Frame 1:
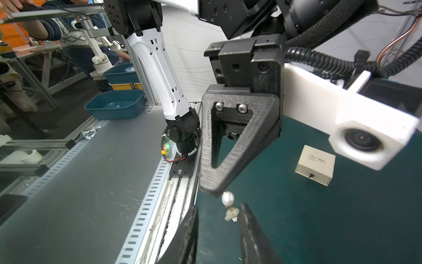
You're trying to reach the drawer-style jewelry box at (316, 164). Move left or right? right
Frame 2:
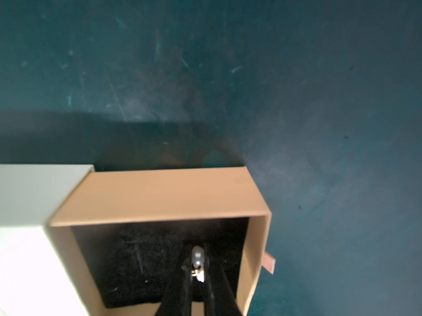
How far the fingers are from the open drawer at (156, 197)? 4.4 centimetres
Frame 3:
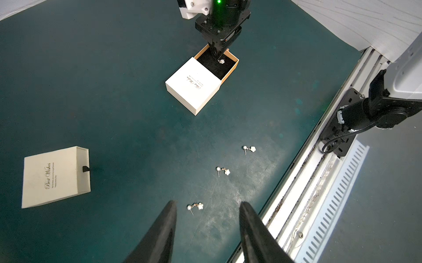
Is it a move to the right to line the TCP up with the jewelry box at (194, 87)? no
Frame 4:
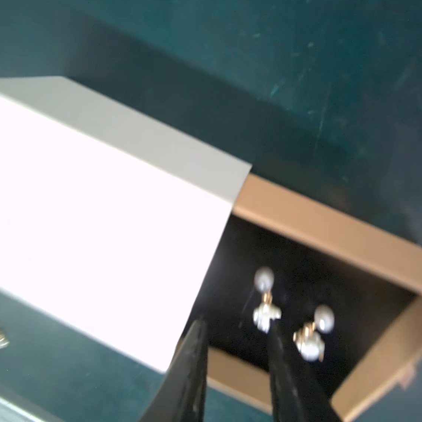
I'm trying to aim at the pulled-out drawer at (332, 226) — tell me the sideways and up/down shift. right by 3.9 centimetres, then up by 3.5 centimetres
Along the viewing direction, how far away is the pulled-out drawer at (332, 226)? 9.5 centimetres
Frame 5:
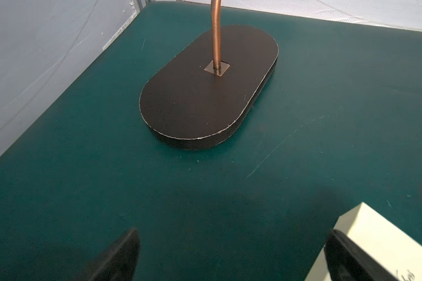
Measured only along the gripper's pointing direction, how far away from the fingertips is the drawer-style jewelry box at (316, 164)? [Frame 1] 26.6 centimetres
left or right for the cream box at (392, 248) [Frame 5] right
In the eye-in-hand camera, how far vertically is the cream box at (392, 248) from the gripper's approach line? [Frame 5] down by 2.4 centimetres
